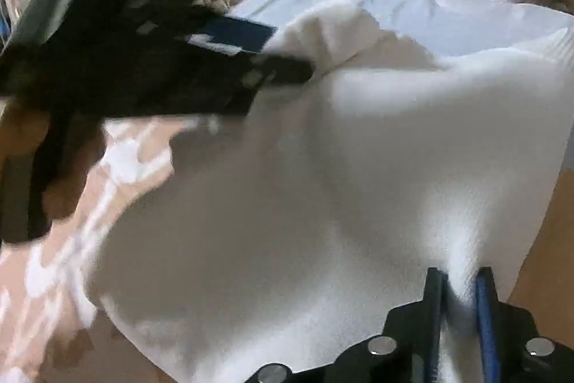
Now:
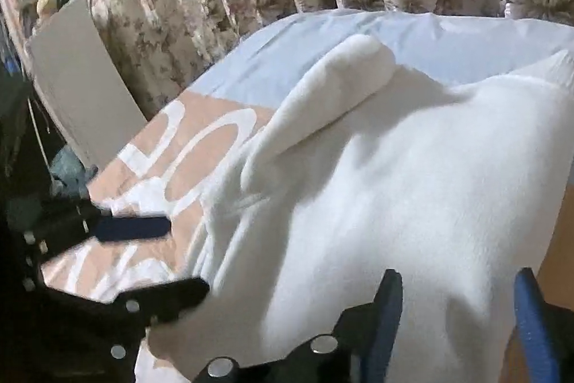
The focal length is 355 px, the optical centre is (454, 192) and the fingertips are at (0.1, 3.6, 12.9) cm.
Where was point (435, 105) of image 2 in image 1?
[423, 73]
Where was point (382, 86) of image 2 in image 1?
[366, 48]
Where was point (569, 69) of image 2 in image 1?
[568, 48]
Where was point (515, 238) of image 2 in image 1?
[502, 217]
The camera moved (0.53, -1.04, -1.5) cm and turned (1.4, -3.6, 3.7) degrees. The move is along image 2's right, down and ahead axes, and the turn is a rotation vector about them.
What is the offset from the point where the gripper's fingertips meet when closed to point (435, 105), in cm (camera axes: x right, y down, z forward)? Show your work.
Match in image 1: (423, 73)
Lens distortion: too large to triangulate
Depth ≈ 22.9 cm
Right of the camera = (x - centre x) * depth / focal length = (435 - 454) * 22.9 / 355 = -1.2 cm
Down from the camera = (y - centre y) * depth / focal length = (105 - 192) * 22.9 / 355 = -5.6 cm
From the fingertips = (right, down, depth) - fingertips = (-1.2, -5.6, 22.9) - (0.1, 3.6, 12.9) = (-1.3, -9.2, 10.0) cm
Would the fingertips close on that exact spot? no
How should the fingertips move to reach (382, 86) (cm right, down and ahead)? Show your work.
Match in image 1: (366, 48)
Lens distortion: too large to triangulate
Depth ≈ 23.5 cm
Right of the camera ≈ -4.9 cm
Down from the camera ≈ -7.3 cm
From the fingertips = (right, down, depth) - fingertips = (-4.9, -7.3, 23.5) - (0.1, 3.6, 12.9) = (-5.0, -10.9, 10.6) cm
Would the fingertips close on that exact spot? no
